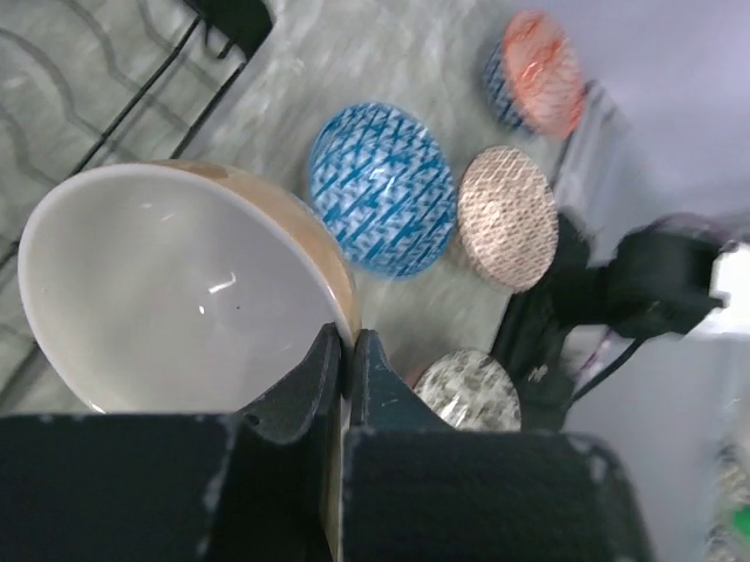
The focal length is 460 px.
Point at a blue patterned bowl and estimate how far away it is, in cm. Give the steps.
Position in the image: (379, 172)
Opposite edges: (336, 115), (432, 263)
Span in the image = √((432 - 336)² + (263 - 115)²) = 176 px
Physical span ≈ 11.7 cm
Distance = focal length × physical span / span in the image = 460 × 11.7 / 176 = 30.6 cm
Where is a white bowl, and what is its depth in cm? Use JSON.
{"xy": [178, 289], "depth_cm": 17.9}
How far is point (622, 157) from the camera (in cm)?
60.5
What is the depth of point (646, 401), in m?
0.580
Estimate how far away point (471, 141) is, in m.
0.441
